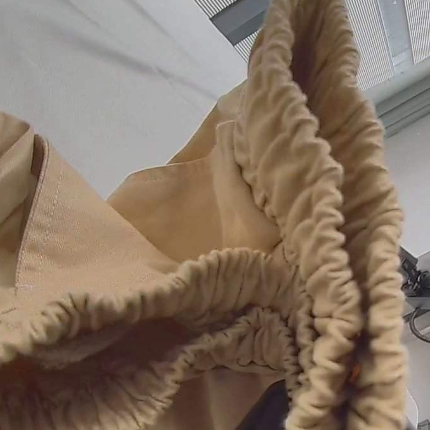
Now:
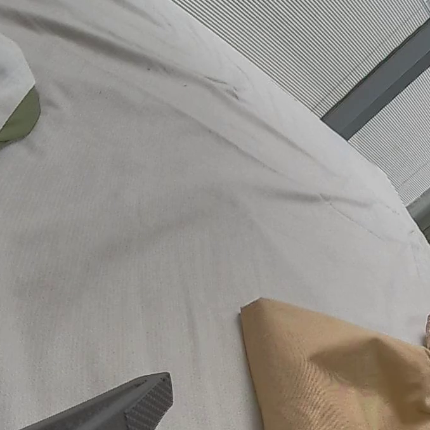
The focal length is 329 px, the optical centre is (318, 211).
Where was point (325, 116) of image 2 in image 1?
[216, 14]
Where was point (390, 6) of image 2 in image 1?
out of view
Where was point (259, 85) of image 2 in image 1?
out of view
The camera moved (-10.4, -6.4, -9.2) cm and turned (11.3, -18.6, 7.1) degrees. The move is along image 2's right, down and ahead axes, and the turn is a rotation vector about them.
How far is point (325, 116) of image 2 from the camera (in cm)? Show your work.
Match in image 1: (216, 14)
Lens distortion: too large to triangulate
Depth ≈ 147.7 cm
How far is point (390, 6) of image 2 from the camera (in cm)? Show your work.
Match in image 1: out of view, so can't triangulate
Depth ≈ 118.7 cm
